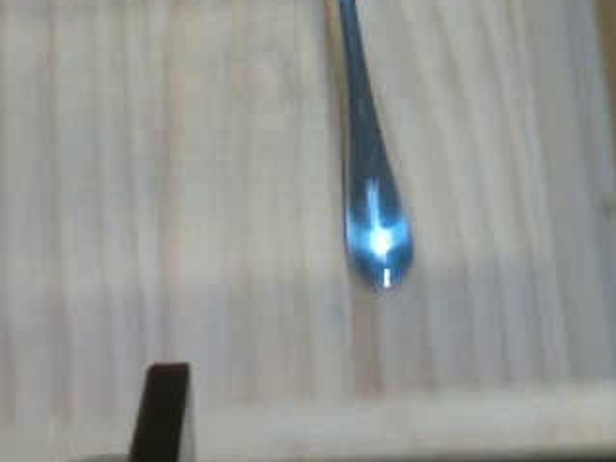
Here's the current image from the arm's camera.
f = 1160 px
(1) The point at column 56, row 24: less than 300 mm from camera?
[a] Yes [b] No
Solution: b
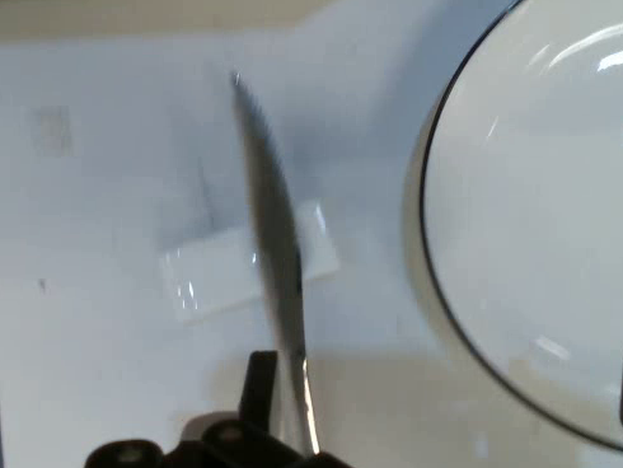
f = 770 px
(2) The point at column 313, row 410: less than 100 mm from camera?
[a] No [b] Yes
Solution: a
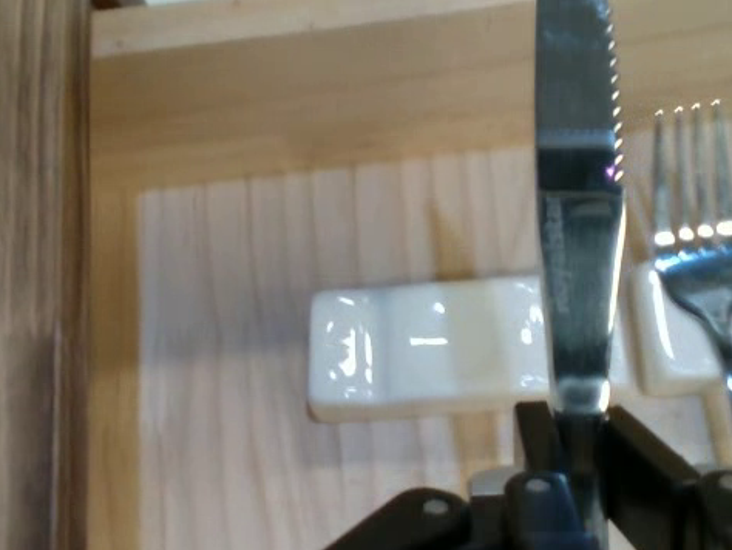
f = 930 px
(3) The point at column 720, row 379: less than 200 mm from camera?
[a] Yes [b] No
Solution: b
